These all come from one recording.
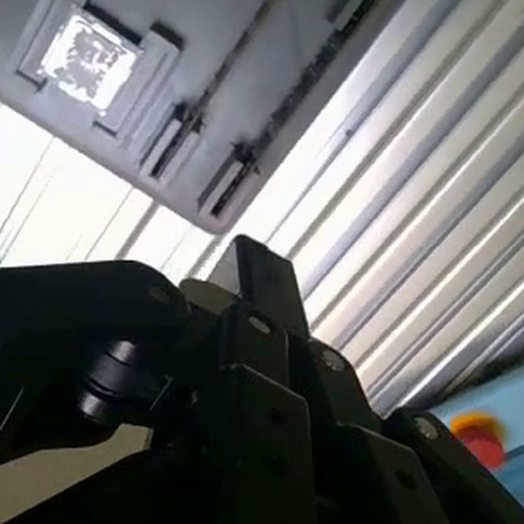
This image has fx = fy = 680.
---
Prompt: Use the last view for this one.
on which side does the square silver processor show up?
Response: left

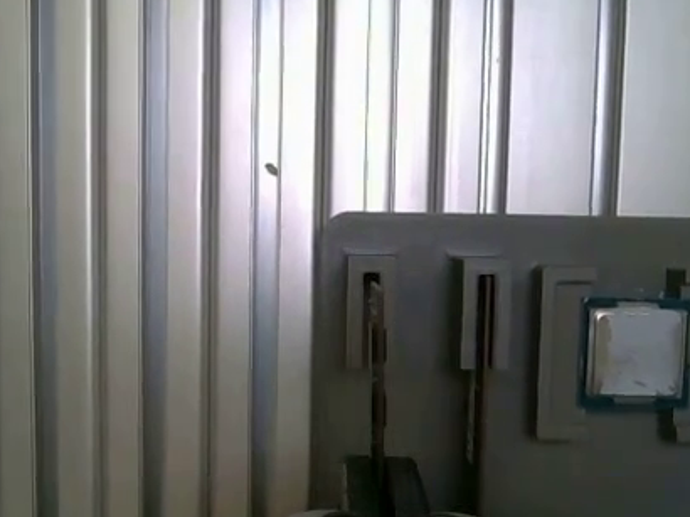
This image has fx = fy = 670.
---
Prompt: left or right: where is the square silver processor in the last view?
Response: right

